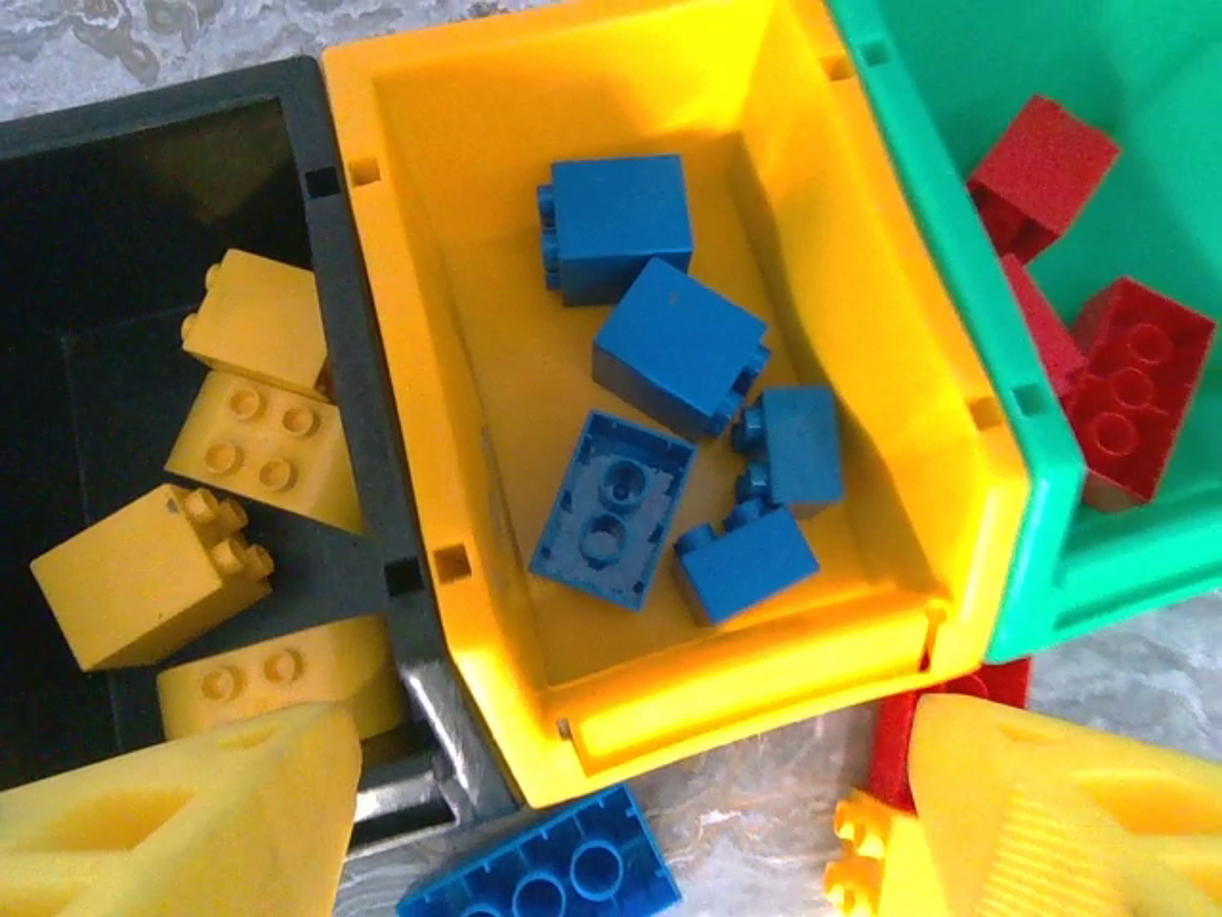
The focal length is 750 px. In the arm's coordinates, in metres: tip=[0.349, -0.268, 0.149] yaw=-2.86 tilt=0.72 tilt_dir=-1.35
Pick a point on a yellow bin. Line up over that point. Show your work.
Yellow bin: pixel (455, 115)
Going straight down, the gripper lands at: (611, 709)
Offset right in the image ≈ -0.041 m
Offset up in the image ≈ 0.144 m
Image right, in the arm's axes = (cos(yaw), sin(yaw)) = (cos(-2.86), sin(-2.86)) = (-0.961, -0.278)
Image up, in the arm's axes = (-sin(yaw), cos(yaw)) = (0.278, -0.961)
Move = offset right × image right + offset up × image up = -0.041 × (-0.961, -0.278) + 0.144 × (0.278, -0.961) = (0.079, -0.127) m
Target = tip + move = (0.349, -0.268) + (0.079, -0.127) = (0.428, -0.395) m
Distance to move = √(0.079² + (-0.127)²) = 0.150 m
Already lined up (within 0.02 m)? 0.150 ≥ 0.02, so no
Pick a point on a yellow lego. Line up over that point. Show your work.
Yellow lego: pixel (149, 577)
Going straight down, the gripper lands at: (611, 709)
Offset right in the image ≈ -0.116 m
Offset up in the image ≈ 0.030 m
Image right, in the arm's axes = (cos(yaw), sin(yaw)) = (cos(-2.86), sin(-2.86)) = (-0.961, -0.278)
Image up, in the arm's axes = (-sin(yaw), cos(yaw)) = (0.278, -0.961)
Move = offset right × image right + offset up × image up = -0.116 × (-0.961, -0.278) + 0.030 × (0.278, -0.961) = (0.120, 0.003) m
Target = tip + move = (0.349, -0.268) + (0.120, 0.003) = (0.469, -0.265) m
Distance to move = √(0.120² + 0.003²) = 0.120 m
Already lined up (within 0.02 m)? 0.120 ≥ 0.02, so no
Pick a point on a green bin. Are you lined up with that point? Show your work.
Green bin: pixel (951, 67)
Going straight down, the gripper lands at: (611, 709)
Offset right in the image ≈ 0.102 m
Offset up in the image ≈ 0.185 m
Image right, in the arm's axes = (cos(yaw), sin(yaw)) = (cos(-2.86), sin(-2.86)) = (-0.961, -0.278)
Image up, in the arm's axes = (-sin(yaw), cos(yaw)) = (0.278, -0.961)
Move = offset right × image right + offset up × image up = 0.102 × (-0.961, -0.278) + 0.185 × (0.278, -0.961) = (-0.047, -0.206) m
Target = tip + move = (0.349, -0.268) + (-0.047, -0.206) = (0.302, -0.474) m
Distance to move = √((-0.047)² + (-0.206)²) = 0.211 m
Lined up (within 0.02 m)? 0.211 ≥ 0.02, so no
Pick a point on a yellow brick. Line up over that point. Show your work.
Yellow brick: pixel (270, 444)
Going straight down, the gripper lands at: (611, 709)
Offset right in the image ≈ -0.095 m
Offset up in the image ≈ 0.069 m
Image right, in the arm's axes = (cos(yaw), sin(yaw)) = (cos(-2.86), sin(-2.86)) = (-0.961, -0.278)
Image up, in the arm's axes = (-sin(yaw), cos(yaw)) = (0.278, -0.961)
Move = offset right × image right + offset up × image up = -0.095 × (-0.961, -0.278) + 0.069 × (0.278, -0.961) = (0.110, -0.040) m
Target = tip + move = (0.349, -0.268) + (0.110, -0.040) = (0.459, -0.308) m
Distance to move = √(0.110² + (-0.040)²) = 0.117 m
Already lined up (within 0.02 m)? 0.117 ≥ 0.02, so no
